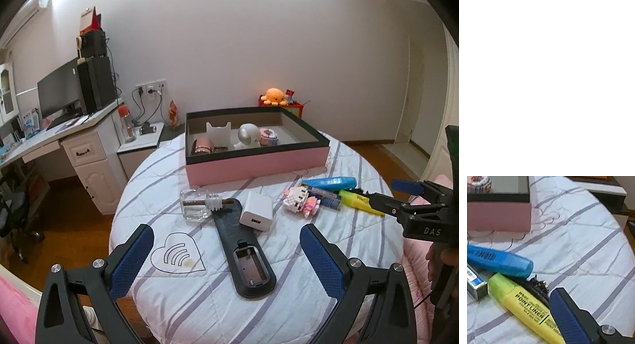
> How much distance separates the camera from the point at <486, 260>?
Around 20.5 centimetres.
> How far is the point at <575, 204> from where the picture was taken?
It's 34.5 centimetres away.
> Check whether the point at <627, 252> lies at a greater depth than the point at <559, 209>.
No
> How much farther away does the point at <623, 176> sit than the point at <576, 236>?
The point at <623, 176> sits 116.9 centimetres further back.
> 40 centimetres: is the point at <522, 340> farther than that from the camera?
No
> What's the straight distance from the point at <575, 204> over to the point at <576, 236>?
It comes to 8.9 centimetres.
